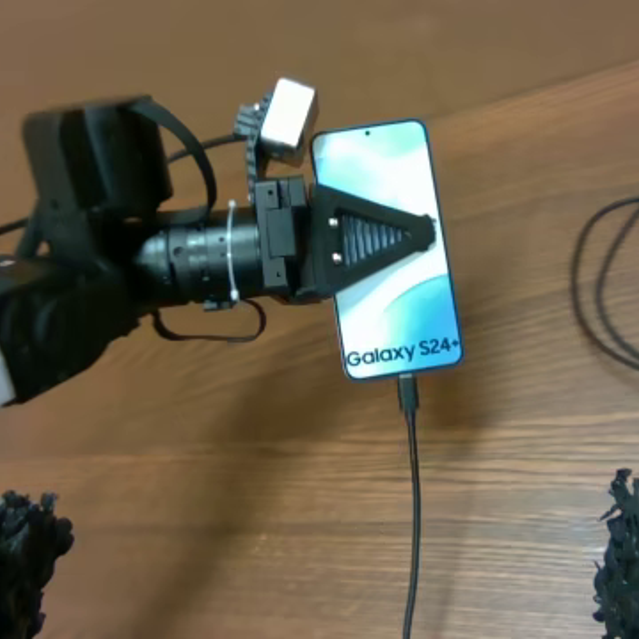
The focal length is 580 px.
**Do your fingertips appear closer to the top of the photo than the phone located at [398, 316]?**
No.

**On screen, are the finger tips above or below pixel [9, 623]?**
The finger tips appear above pixel [9, 623] in the photo.

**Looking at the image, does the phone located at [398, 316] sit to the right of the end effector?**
Yes.

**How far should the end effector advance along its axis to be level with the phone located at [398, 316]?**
That'd be 254 mm.

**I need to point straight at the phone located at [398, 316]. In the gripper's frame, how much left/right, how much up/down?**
Move 37 mm right and 77 mm down.

